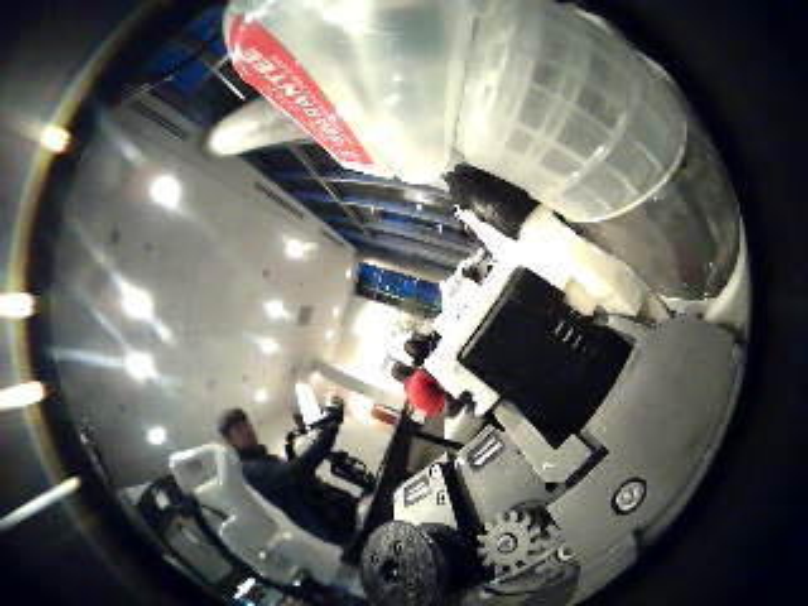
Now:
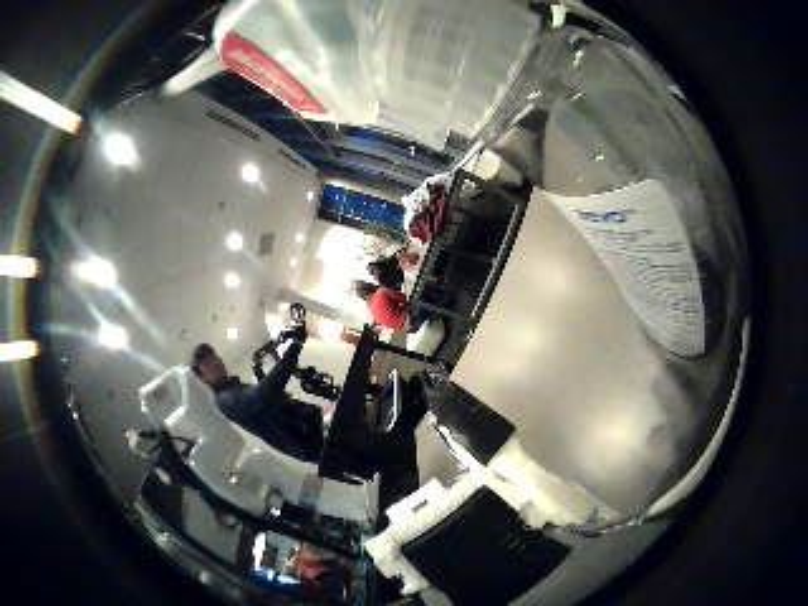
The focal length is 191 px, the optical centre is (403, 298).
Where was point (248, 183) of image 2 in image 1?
[292, 257]
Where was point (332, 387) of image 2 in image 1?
[363, 474]
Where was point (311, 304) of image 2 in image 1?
[344, 378]
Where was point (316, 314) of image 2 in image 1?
[348, 389]
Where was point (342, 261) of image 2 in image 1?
[377, 336]
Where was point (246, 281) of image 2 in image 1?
[281, 348]
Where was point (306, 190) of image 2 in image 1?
[345, 268]
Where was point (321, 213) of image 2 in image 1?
[359, 290]
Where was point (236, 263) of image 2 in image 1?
[273, 330]
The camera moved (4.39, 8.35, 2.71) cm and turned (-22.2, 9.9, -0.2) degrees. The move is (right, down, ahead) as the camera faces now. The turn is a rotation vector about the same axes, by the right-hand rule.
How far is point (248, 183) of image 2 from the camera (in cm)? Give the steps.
In image 1: (292, 257)
Lens distortion: too large to triangulate
Depth by eye: about 274.1 cm
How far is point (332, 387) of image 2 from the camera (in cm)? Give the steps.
In image 1: (363, 474)
Lens distortion: too large to triangulate
Depth by eye: about 113.0 cm
